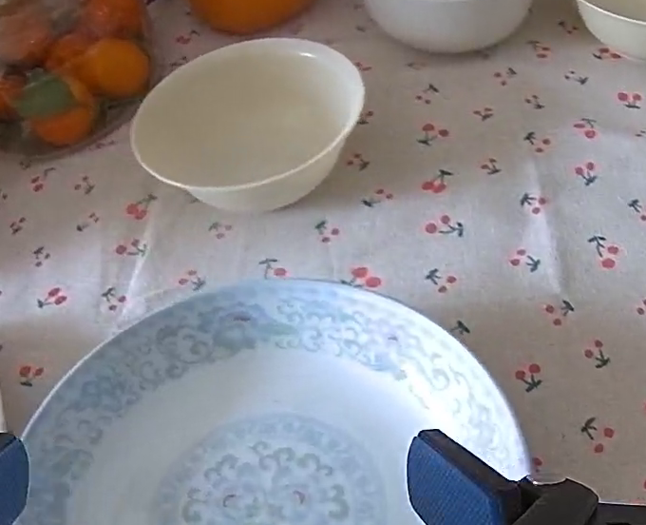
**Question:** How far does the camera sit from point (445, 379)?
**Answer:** 0.242 m

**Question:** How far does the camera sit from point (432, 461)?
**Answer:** 0.120 m

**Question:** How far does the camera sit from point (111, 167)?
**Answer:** 0.384 m

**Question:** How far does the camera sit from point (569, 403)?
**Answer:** 0.257 m

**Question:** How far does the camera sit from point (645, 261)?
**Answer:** 0.291 m

